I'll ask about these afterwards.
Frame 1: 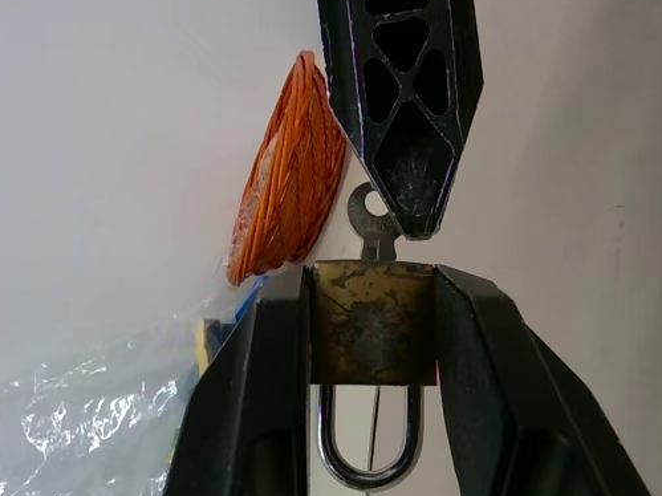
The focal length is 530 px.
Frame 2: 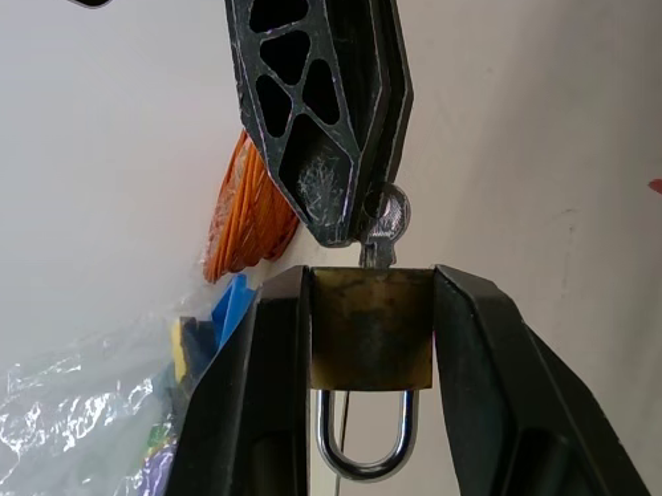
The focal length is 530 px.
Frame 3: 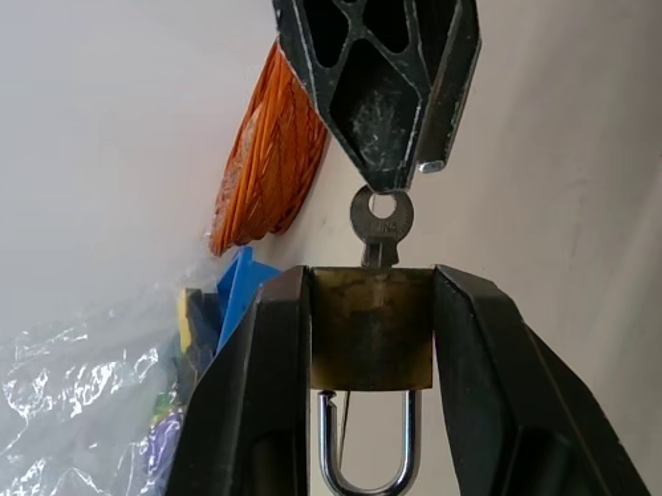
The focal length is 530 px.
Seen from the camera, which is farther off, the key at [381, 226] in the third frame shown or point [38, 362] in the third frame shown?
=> point [38, 362] in the third frame shown
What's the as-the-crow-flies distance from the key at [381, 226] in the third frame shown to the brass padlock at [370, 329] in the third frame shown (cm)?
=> 2.2 centimeters
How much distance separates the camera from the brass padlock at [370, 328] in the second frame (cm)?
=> 9.7 centimeters
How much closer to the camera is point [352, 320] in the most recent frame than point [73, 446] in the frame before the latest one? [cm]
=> 36.4 centimeters
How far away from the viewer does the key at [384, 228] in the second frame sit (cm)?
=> 9.7 centimeters
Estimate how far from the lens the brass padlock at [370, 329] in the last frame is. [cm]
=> 10.3 centimeters
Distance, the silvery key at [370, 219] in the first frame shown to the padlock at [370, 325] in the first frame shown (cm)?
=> 2.4 centimeters
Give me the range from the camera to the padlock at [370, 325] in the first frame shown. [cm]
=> 10.0 centimeters
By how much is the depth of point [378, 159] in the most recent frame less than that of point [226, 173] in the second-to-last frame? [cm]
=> 65.6 centimeters
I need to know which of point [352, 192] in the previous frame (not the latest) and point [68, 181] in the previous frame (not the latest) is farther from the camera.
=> point [68, 181] in the previous frame (not the latest)
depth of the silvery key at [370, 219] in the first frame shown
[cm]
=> 11.1 centimeters
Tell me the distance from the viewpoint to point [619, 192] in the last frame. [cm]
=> 15.9 centimeters
